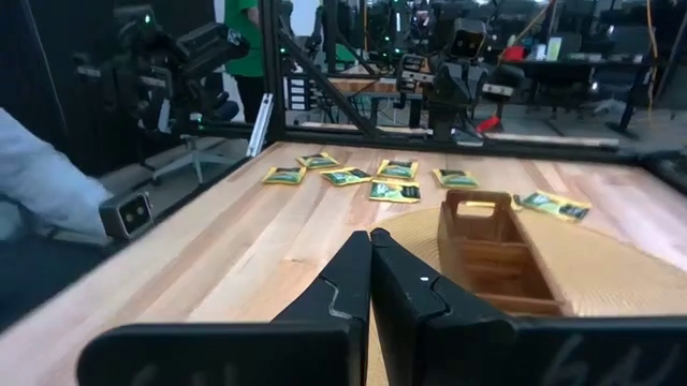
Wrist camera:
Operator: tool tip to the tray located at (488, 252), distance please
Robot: around 25.8 cm
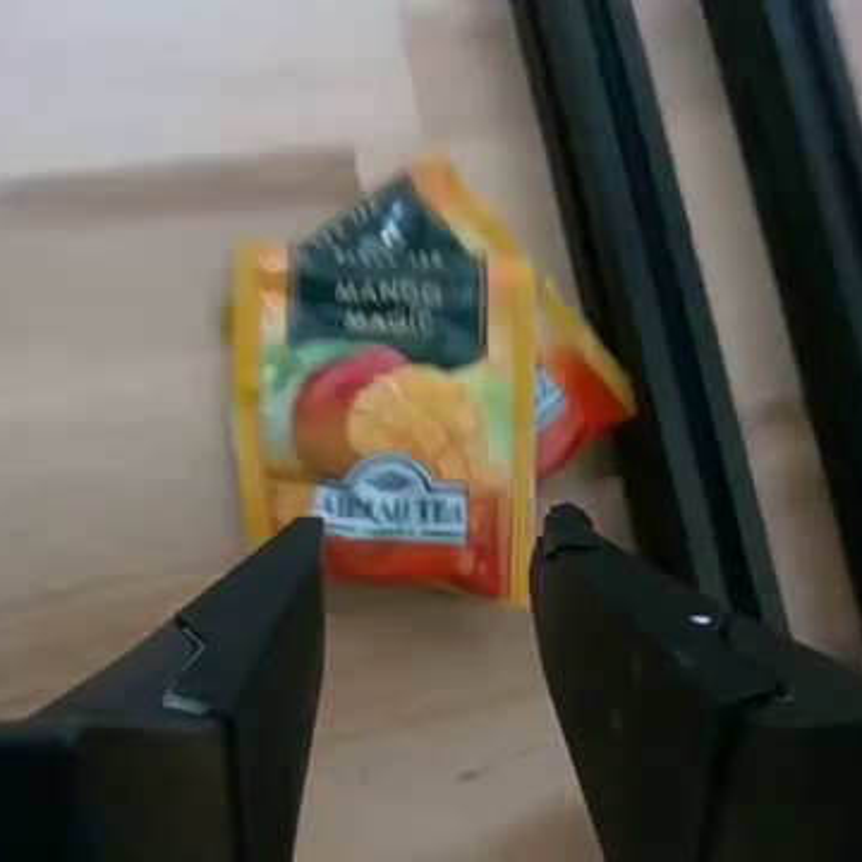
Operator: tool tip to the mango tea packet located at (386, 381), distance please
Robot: around 7.3 cm
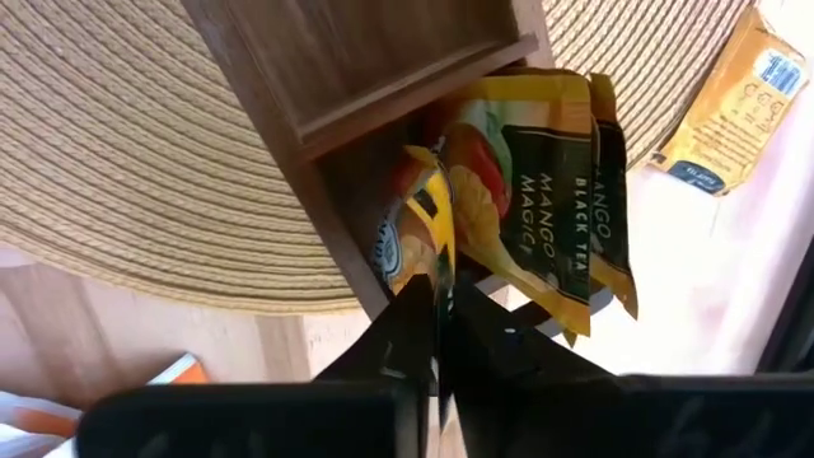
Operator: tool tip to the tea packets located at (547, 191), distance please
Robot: around 3.8 cm
